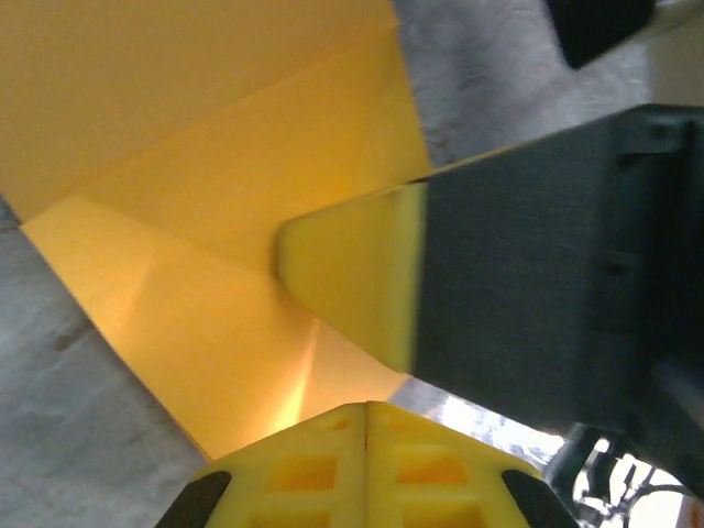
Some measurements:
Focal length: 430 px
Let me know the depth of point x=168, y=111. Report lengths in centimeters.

8.4 centimeters

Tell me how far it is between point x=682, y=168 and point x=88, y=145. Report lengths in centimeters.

10.6 centimeters

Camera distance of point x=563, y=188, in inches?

2.8 inches

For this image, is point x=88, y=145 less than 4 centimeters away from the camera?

no

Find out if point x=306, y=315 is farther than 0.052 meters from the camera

yes

